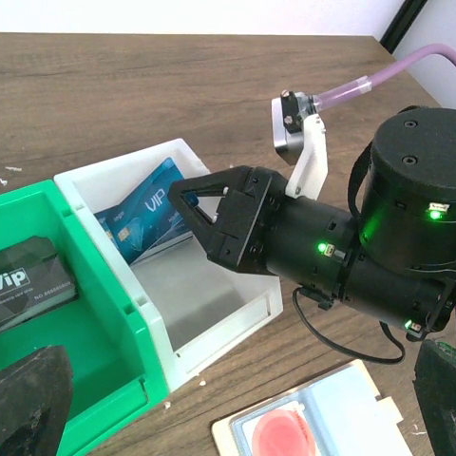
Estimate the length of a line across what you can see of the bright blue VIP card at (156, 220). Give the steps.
Physical size ~ 5.9 cm
Opposite edges: (134, 189), (172, 243)
Apparent size = sqrt((172 - 134)**2 + (243 - 189)**2) = 66 px
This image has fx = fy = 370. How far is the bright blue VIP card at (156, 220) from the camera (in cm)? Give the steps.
Depth = focal length * physical size / apparent size = 370 * 5.9 / 66 = 33.1 cm
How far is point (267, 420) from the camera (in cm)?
30.0
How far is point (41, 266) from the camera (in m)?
0.292
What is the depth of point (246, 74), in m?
0.584
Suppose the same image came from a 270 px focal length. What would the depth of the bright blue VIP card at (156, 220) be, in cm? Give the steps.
Depth = focal length * physical size / apparent size = 270 * 5.9 / 66 = 24.1 cm
